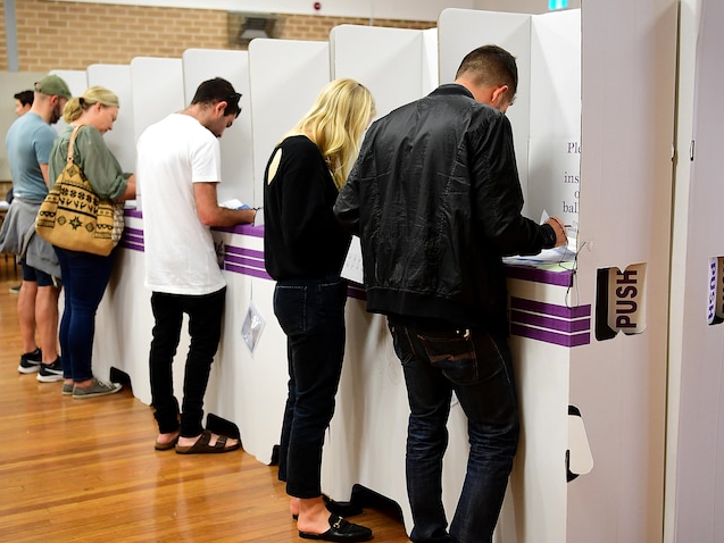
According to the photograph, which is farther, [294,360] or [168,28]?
[168,28]

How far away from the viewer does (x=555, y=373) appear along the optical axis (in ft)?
7.09

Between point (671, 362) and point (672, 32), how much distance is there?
85 centimetres

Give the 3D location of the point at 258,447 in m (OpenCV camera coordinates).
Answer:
(-0.40, 0.68, 3.41)

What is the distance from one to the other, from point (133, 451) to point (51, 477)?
368 mm

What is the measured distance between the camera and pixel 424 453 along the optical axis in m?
2.33

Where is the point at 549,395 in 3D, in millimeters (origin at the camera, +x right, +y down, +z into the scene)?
(461, 306, 2177)

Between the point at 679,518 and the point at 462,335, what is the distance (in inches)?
32.6

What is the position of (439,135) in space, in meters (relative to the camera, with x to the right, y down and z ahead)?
(0.18, -0.32, 2.10)

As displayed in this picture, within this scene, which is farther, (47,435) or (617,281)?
(47,435)

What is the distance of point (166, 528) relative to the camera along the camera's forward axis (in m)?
2.81

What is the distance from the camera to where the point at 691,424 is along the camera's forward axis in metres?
2.37

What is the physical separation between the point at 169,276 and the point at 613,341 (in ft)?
5.79

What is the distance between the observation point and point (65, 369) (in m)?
4.46

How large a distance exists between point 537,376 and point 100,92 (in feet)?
8.72

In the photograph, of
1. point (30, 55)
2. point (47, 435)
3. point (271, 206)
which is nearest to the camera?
point (271, 206)

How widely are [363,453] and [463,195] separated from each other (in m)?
1.16

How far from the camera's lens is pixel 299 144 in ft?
8.36

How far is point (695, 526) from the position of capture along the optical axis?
243cm

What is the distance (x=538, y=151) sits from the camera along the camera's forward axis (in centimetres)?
276

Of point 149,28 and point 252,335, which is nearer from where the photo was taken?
point 252,335

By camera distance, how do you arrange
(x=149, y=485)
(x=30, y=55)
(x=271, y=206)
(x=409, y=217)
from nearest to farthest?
(x=409, y=217) < (x=271, y=206) < (x=149, y=485) < (x=30, y=55)

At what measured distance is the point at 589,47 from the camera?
2090 mm
